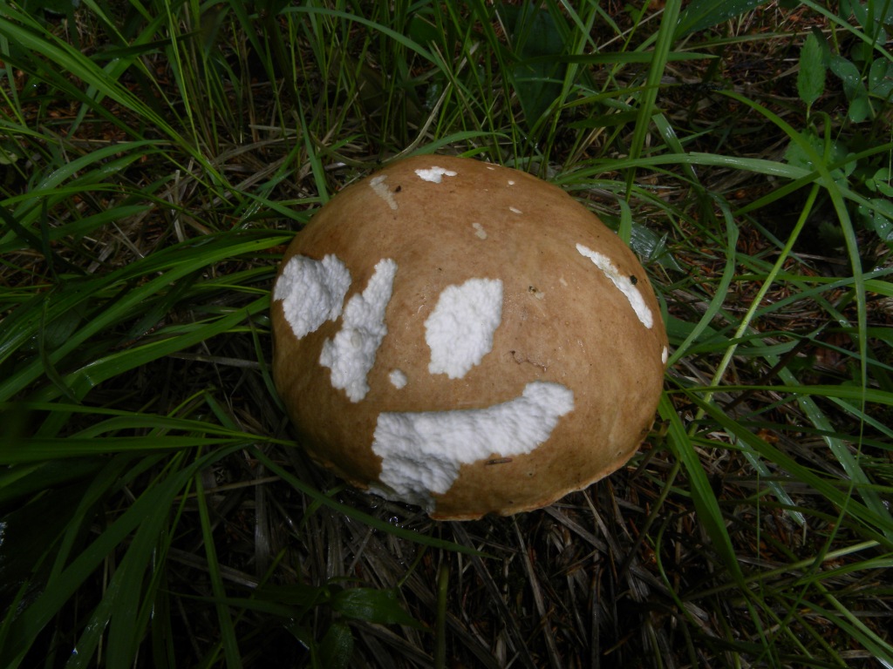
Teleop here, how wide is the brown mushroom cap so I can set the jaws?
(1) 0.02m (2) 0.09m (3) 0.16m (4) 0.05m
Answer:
(3)
